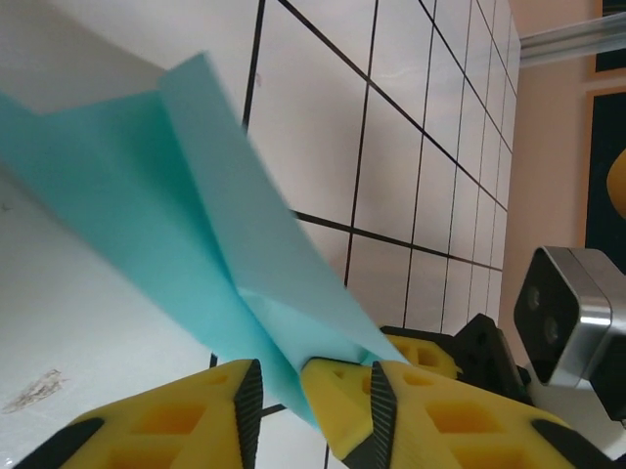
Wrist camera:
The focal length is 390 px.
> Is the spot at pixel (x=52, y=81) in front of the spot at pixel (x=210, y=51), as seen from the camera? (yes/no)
Yes
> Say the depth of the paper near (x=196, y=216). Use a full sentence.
In this image, the depth of the paper near (x=196, y=216) is roughly 15.1 cm.
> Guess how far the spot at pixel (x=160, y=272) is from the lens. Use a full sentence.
Measured from the camera, the spot at pixel (x=160, y=272) is 14.1 cm away.
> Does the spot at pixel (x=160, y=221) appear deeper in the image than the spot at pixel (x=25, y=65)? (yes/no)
Yes
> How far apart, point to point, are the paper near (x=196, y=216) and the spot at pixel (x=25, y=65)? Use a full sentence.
The segment joining the paper near (x=196, y=216) and the spot at pixel (x=25, y=65) has a length of 6.9 cm.
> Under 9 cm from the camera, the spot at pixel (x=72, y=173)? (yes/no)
No
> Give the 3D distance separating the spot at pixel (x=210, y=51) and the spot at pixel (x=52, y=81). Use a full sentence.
The spot at pixel (x=52, y=81) lies at a distance from the spot at pixel (x=210, y=51) of about 6.2 cm.
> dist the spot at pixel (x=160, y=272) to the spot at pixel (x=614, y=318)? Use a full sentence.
Measured point to point, the spot at pixel (x=160, y=272) and the spot at pixel (x=614, y=318) are 15.3 cm apart.
